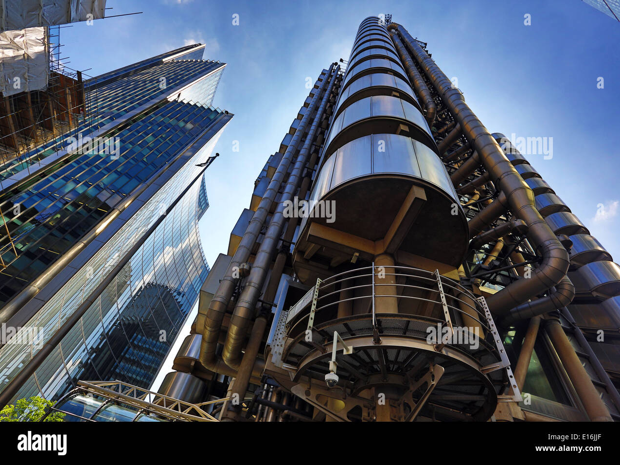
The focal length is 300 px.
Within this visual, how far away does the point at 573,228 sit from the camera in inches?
880

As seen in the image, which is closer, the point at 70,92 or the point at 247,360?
the point at 247,360

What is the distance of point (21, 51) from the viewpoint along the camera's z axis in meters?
17.0

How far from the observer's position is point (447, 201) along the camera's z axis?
33.2ft

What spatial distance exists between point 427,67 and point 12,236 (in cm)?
4732

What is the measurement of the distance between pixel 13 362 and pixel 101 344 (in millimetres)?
21894

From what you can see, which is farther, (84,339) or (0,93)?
(84,339)

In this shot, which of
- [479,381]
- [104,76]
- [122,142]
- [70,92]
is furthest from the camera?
[104,76]

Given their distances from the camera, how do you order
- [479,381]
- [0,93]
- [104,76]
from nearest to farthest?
[479,381] → [0,93] → [104,76]

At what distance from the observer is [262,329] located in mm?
13615

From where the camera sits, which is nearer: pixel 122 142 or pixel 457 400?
pixel 457 400

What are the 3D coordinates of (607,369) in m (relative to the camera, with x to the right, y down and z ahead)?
(18.36, 8.48, 18.63)

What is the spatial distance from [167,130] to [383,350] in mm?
81388

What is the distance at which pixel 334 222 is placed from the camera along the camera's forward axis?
11.2 meters

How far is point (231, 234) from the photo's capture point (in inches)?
744

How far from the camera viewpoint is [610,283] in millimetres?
19803

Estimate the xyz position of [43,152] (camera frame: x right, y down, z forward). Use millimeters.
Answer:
(-35743, -10666, 40275)

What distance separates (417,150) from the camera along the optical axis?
11.5 metres

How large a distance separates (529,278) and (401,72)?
48.7 ft

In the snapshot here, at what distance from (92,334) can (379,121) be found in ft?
187

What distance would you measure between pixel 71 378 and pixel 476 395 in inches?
2241

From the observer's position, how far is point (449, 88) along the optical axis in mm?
25001

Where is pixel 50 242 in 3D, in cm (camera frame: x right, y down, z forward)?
(-3145, 120, 3644)
